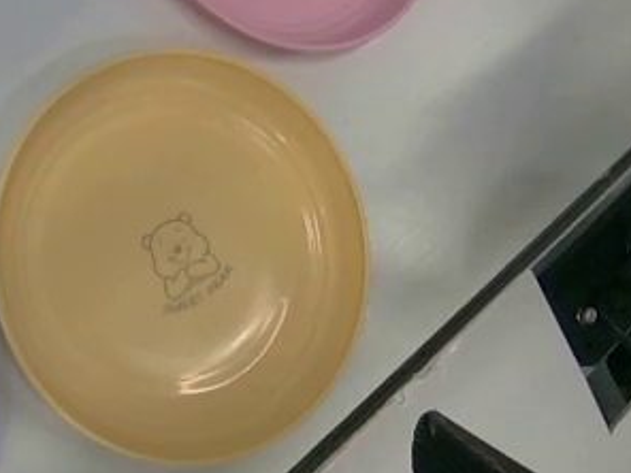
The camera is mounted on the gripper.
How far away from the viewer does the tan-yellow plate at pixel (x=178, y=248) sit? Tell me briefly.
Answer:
16.4 inches from the camera.
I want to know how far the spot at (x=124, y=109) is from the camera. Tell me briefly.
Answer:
Roughly 15.9 inches.
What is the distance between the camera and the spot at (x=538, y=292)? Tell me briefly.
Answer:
About 21.5 inches from the camera.
